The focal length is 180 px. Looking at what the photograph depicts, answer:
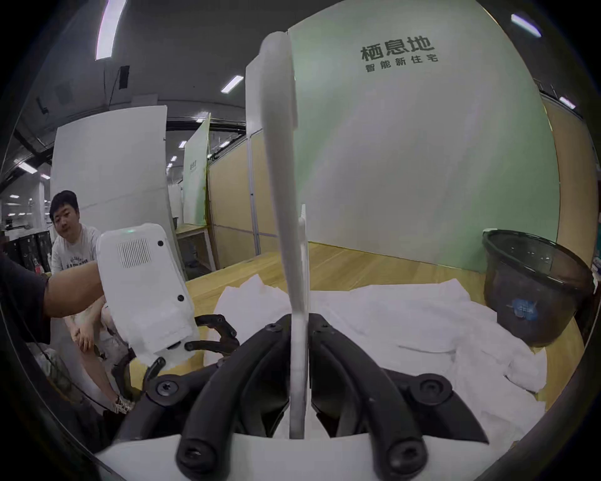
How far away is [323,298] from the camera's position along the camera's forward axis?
0.40 metres

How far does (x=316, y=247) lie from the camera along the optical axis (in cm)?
78.5

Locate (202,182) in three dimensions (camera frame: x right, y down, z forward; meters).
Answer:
(-1.157, -0.690, 1.822)

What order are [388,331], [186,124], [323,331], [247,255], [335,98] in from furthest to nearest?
[186,124] > [247,255] > [335,98] > [388,331] > [323,331]

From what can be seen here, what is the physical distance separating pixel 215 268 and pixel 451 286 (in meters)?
2.24

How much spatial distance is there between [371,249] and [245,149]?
103.0 cm

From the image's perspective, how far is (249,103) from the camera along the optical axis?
0.99 m

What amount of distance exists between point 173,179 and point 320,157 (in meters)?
5.63

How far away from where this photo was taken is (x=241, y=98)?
15.623 feet

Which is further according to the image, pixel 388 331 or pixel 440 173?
pixel 440 173

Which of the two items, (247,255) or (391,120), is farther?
(247,255)

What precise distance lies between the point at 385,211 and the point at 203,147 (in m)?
2.15

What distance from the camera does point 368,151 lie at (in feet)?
1.84

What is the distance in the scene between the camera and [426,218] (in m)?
0.48

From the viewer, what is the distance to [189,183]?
219.5cm

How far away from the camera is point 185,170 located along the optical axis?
2.33 m

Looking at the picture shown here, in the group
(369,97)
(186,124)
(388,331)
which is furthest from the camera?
(186,124)

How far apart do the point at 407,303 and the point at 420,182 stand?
0.39 meters

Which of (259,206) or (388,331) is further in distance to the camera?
(259,206)

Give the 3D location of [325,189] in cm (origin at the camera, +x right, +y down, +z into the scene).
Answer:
(10.7, -21.7, 73.2)

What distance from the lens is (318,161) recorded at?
0.72 metres

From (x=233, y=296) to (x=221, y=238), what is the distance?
145.8cm

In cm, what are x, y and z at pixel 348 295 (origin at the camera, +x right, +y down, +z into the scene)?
(11.1, 12.8, 39.3)
